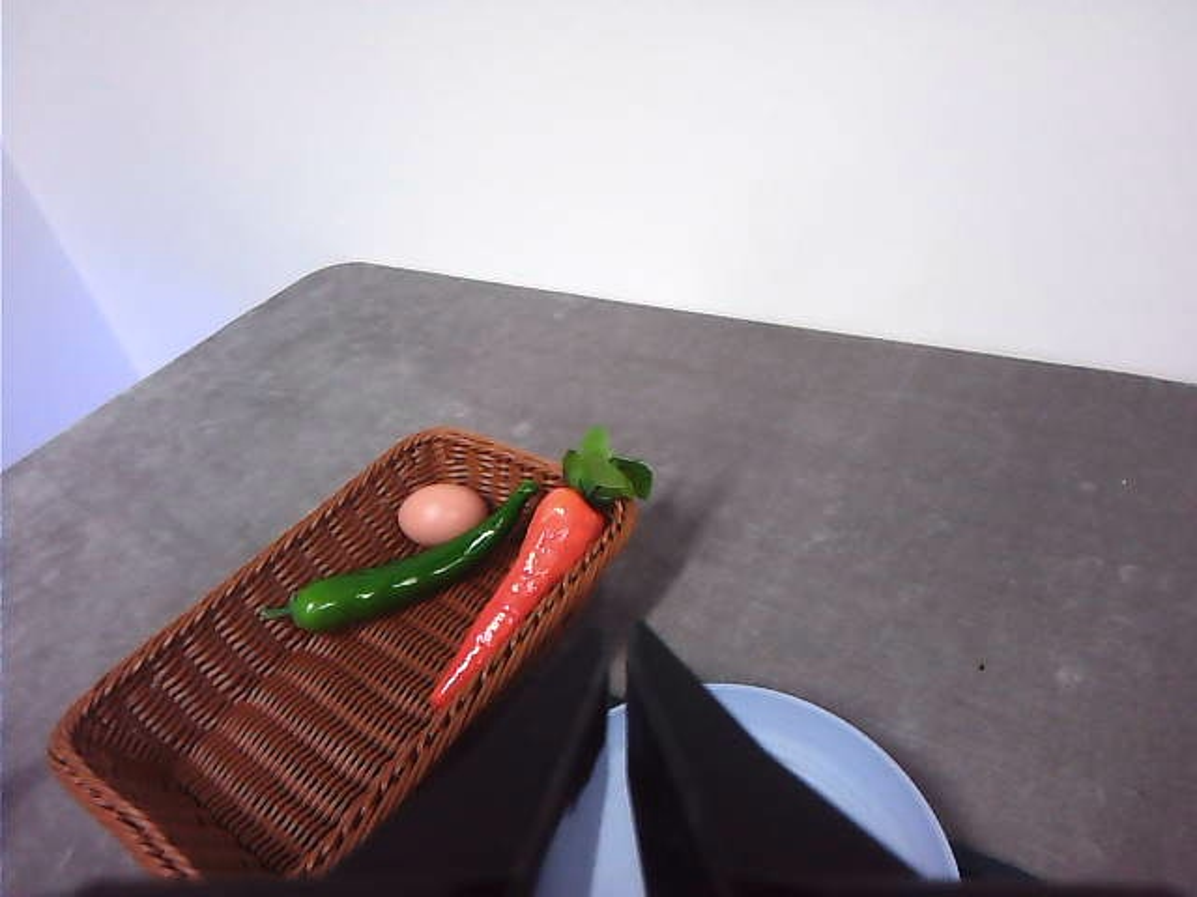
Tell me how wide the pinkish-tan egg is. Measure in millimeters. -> 52 millimeters
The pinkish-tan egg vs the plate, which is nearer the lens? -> the plate
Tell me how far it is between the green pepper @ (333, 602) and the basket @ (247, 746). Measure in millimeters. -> 87 millimeters
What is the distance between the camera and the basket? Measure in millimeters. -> 461 millimeters
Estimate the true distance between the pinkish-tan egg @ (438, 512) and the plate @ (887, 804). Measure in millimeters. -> 303 millimeters
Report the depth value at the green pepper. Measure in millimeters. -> 493 millimeters
